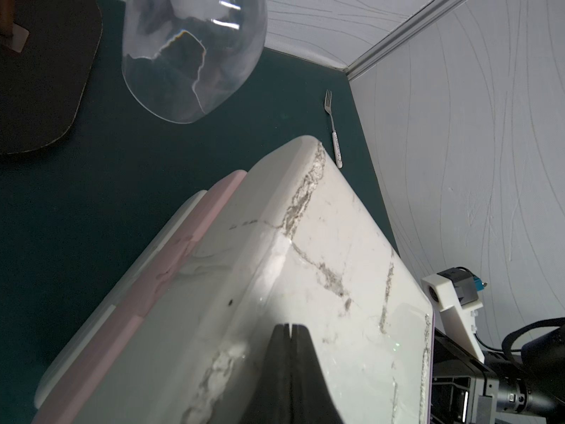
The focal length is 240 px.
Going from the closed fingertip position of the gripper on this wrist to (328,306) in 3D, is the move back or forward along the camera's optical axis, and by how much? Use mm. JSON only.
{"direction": "forward", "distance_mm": 22}

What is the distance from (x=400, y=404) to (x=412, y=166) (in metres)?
0.575

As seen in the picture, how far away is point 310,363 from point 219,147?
32.2 centimetres

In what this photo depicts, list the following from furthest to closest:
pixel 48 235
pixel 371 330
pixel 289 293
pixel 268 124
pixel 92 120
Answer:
pixel 268 124 > pixel 92 120 > pixel 48 235 > pixel 371 330 > pixel 289 293

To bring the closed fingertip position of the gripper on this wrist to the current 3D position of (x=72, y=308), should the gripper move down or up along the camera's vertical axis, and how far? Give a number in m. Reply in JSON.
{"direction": "down", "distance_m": 0.035}

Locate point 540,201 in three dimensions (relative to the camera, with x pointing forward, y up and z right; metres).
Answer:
(0.456, 0.020, 0.522)

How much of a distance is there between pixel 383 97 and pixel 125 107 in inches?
23.32

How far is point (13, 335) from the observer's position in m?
0.205

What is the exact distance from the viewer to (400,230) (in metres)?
0.661

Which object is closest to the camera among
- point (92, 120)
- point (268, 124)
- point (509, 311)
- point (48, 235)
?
point (48, 235)

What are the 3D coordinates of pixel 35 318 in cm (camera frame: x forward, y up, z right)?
(21.4, -8.6, -21.2)

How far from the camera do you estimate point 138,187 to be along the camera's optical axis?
0.277 meters

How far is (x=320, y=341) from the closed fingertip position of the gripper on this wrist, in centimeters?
2.1

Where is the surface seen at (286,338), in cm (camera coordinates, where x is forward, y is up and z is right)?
(8.6, -4.3, 0.2)

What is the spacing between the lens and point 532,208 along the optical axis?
1.529ft

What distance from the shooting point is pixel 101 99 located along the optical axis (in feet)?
0.878

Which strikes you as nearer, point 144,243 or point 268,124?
point 144,243

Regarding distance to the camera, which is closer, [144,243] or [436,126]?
[144,243]

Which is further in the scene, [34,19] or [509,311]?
[509,311]

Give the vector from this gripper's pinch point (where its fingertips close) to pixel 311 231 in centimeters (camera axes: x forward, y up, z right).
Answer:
(2.4, 3.9, 1.0)

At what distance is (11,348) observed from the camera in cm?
20.4

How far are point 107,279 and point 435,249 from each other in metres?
0.685

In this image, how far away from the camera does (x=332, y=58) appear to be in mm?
577

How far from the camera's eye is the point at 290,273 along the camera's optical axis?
0.105 meters

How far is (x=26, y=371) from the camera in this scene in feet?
0.677

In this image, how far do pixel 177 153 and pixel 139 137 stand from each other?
43mm

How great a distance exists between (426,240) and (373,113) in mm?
355
